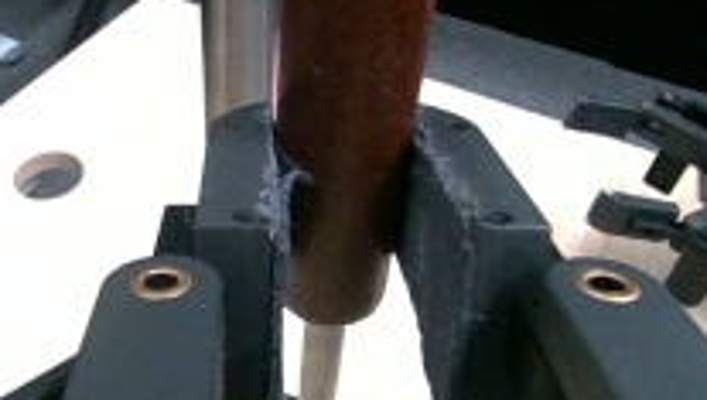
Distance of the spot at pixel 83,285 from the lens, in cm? roughly 46.5 cm
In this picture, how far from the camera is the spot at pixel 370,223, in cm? roughly 10.2 cm
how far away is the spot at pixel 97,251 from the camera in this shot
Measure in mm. roughly 484 mm
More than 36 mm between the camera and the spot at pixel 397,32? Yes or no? yes
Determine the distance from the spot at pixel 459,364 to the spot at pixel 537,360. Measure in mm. roughly 10 mm
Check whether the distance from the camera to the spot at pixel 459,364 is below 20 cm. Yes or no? yes
